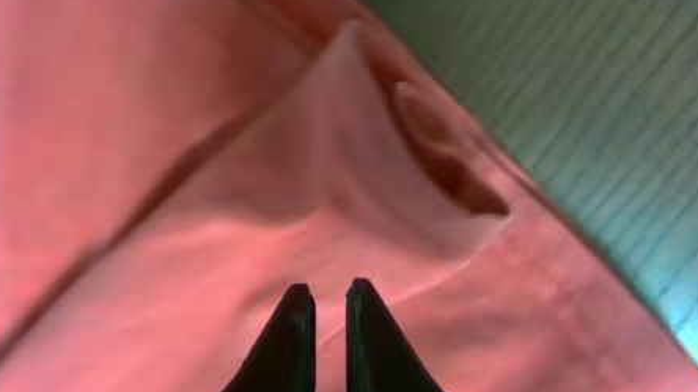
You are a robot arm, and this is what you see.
[request] From the tips of the fingers, how far forward along the approach axis is the shirt at [65, 90]? A rough figure will do. Answer in a sentence.
[reply] Along the tool axis, the shirt at [65, 90] sits beyond the tool tip by 93mm.
[request] Side offset from my fingertips to the shirt at [65, 90]? A rough figure will do. Answer in a sentence.
[reply] With respect to the gripper tips, the lateral displacement of the shirt at [65, 90] is 91mm left.
[request] vertical gripper-frame offset to the shirt at [65, 90]? A rough figure will do. Answer in a sentence.
[reply] In gripper coordinates, the vertical delta from the gripper's pointing axis to the shirt at [65, 90] is 12mm up.
